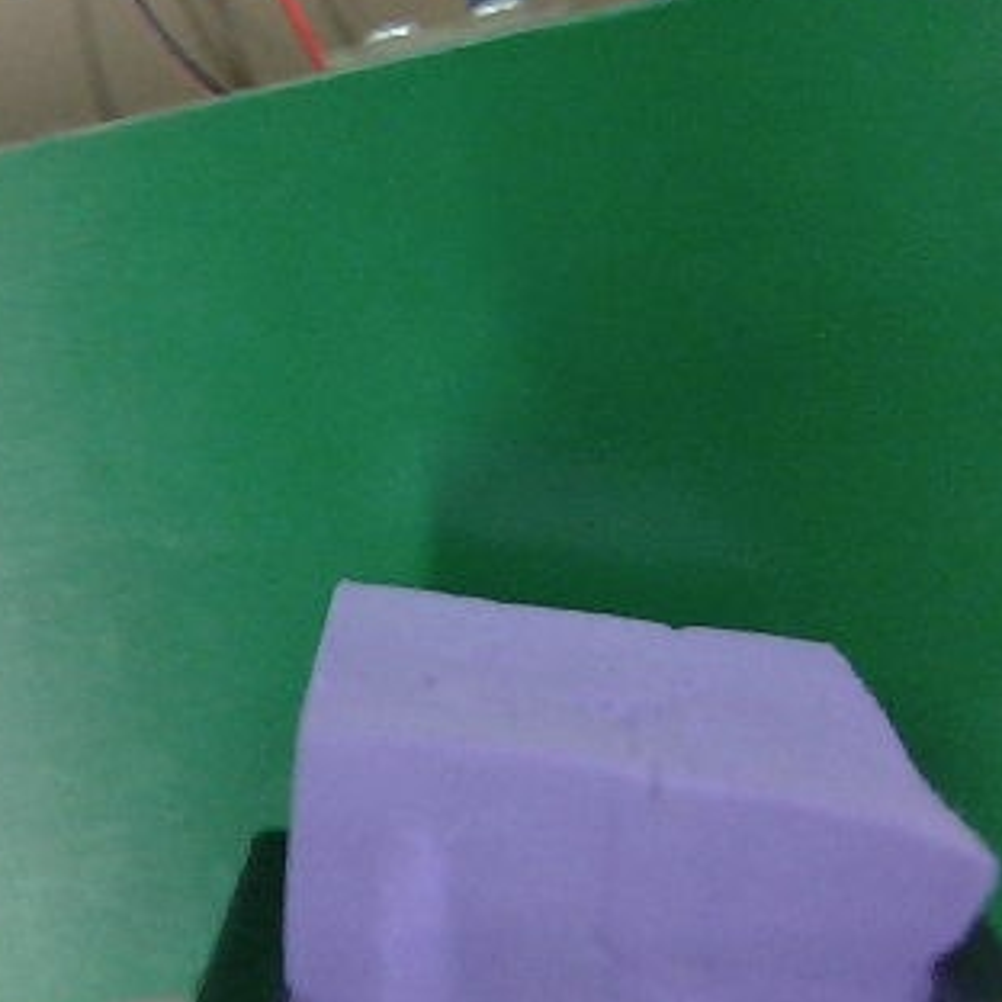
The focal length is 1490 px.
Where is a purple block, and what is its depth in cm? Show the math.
Pixel: (634, 878)
Endpoints: (290, 859), (990, 859)
Span in pixels = 990 - 290 = 700 px
True span: about 6.3 cm
Distance = focal length * true span / span in pixels = 1490 * 6.3 / 700 = 13.4 cm
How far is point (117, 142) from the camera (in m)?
0.190
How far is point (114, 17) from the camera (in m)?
0.260
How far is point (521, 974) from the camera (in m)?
0.136
